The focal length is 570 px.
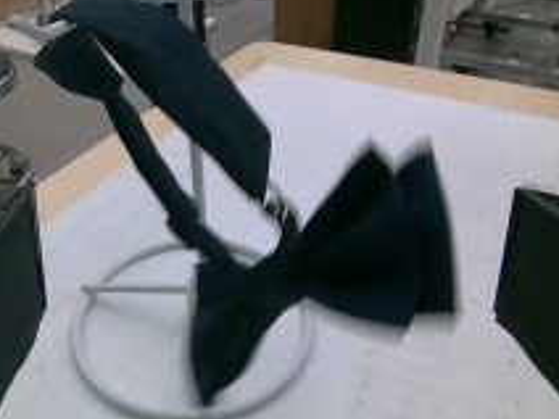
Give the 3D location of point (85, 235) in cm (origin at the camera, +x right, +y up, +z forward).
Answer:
(-13.3, -1.8, 38.1)

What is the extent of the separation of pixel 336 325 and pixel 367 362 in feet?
0.094

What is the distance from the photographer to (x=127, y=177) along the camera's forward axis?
1.443ft

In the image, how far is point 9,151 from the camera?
1.458 m

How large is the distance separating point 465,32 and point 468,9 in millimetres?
98

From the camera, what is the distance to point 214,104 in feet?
0.481

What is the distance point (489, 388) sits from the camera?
0.990 ft

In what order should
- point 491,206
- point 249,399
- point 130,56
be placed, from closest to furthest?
point 130,56
point 249,399
point 491,206

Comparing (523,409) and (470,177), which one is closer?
(523,409)

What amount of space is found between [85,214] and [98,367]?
13.9 cm

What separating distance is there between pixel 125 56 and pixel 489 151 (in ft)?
1.356

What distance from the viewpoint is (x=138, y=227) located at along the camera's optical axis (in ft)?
1.281

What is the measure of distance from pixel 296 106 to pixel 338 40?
1762 millimetres

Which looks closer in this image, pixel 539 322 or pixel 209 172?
pixel 539 322

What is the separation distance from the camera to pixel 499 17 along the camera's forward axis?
248.1 centimetres

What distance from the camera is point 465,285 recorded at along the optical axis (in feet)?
1.183

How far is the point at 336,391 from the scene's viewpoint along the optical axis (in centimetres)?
29.4

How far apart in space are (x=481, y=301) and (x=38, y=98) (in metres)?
1.979

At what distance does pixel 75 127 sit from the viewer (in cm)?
183.4

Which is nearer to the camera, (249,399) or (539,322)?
(539,322)

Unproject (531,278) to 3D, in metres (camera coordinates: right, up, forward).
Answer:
(0.040, -0.011, 0.098)

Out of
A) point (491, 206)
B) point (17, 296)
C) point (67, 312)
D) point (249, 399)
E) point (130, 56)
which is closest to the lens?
point (17, 296)

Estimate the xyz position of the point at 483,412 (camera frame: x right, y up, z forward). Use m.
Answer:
(0.097, -0.097, 0.290)
